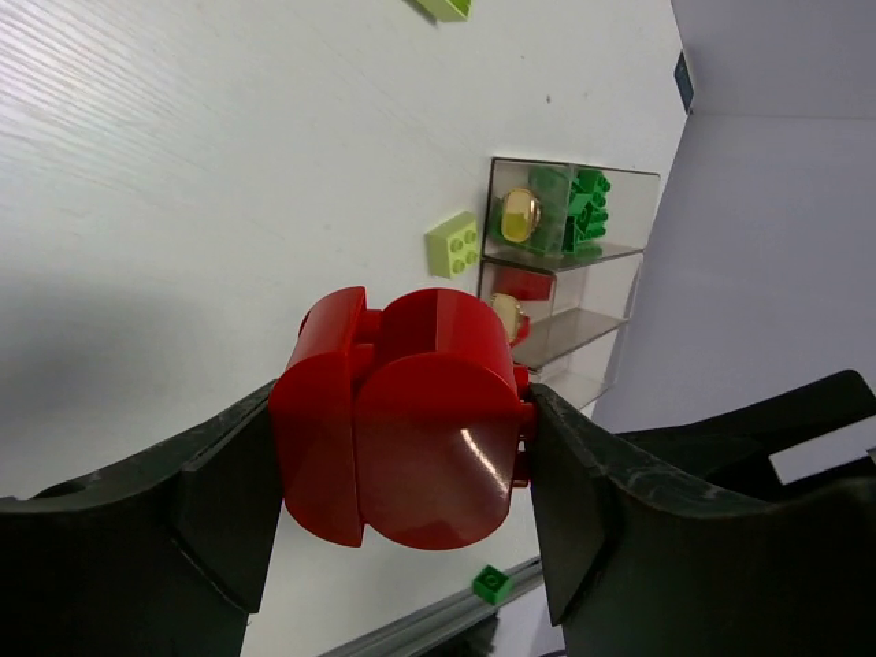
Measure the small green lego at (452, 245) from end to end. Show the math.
Real size ≈ 4.1 cm
Endpoints: (449, 219), (456, 275)
Size in the image = √((456 - 449)² + (275 - 219)²) = 56 px
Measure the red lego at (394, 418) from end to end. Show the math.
Real size ≈ 6.0 cm
Endpoints: (271, 416), (532, 421)
Size in the image = √((532 - 271)² + (421 - 416)²) = 261 px
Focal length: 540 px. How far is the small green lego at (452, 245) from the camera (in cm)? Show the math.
Distance = focal length × real size / size in the image = 540 × 4.1 / 56 = 39.5 cm
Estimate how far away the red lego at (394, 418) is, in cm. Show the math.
Distance = focal length × real size / size in the image = 540 × 6.0 / 261 = 12.4 cm
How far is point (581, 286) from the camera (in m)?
0.614
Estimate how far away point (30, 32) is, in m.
0.180
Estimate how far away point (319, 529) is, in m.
0.135
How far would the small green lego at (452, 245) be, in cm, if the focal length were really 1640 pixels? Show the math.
Distance = focal length × real size / size in the image = 1640 × 4.1 / 56 = 120.1 cm
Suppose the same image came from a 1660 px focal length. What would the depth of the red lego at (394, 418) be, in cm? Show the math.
Distance = focal length × real size / size in the image = 1660 × 6.0 / 261 = 38.2 cm
